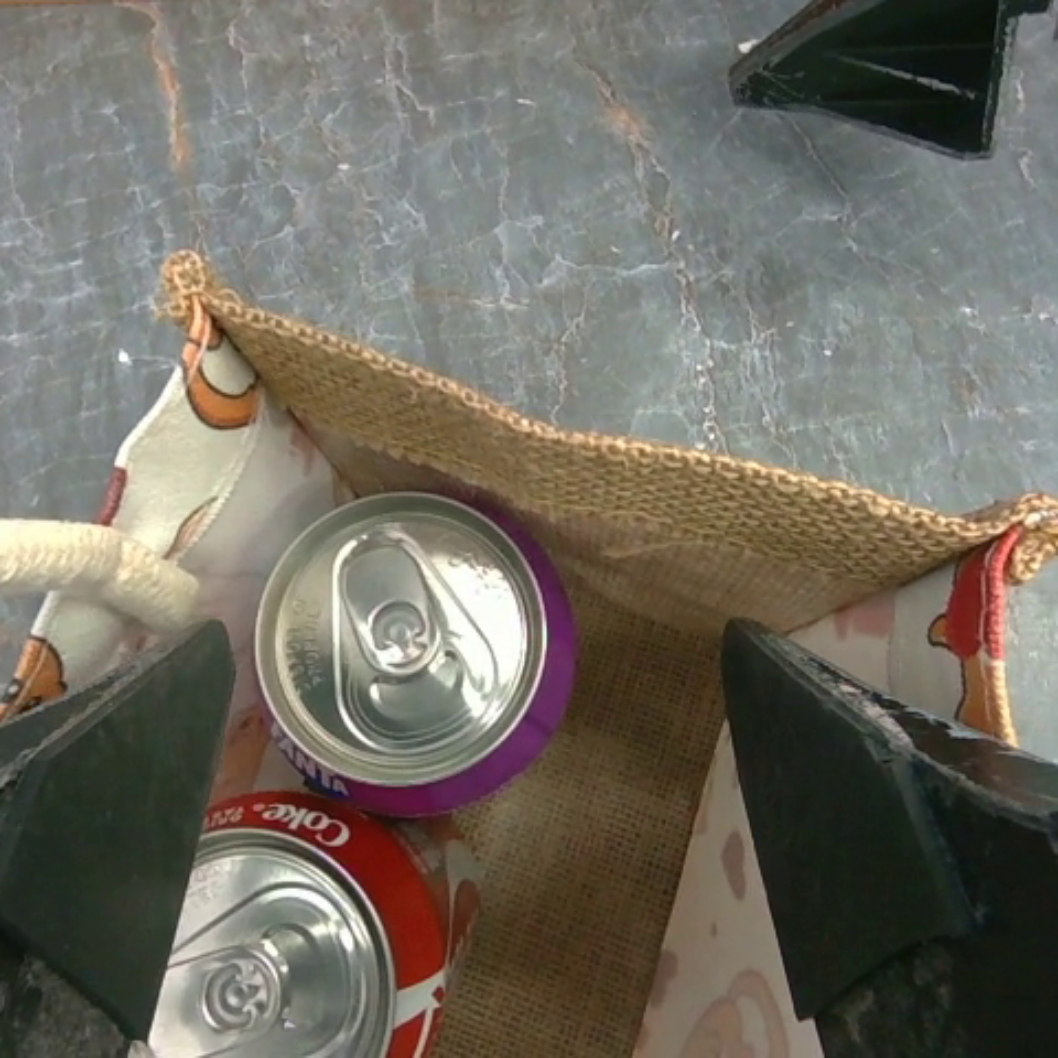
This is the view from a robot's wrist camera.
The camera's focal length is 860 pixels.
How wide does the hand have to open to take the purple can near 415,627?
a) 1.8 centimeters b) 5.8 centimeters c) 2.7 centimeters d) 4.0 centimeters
b) 5.8 centimeters

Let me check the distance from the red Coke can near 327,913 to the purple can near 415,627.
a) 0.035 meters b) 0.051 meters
b) 0.051 meters

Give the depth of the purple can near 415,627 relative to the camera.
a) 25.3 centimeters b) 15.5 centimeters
b) 15.5 centimeters

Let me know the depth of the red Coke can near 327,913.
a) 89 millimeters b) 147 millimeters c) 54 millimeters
b) 147 millimeters

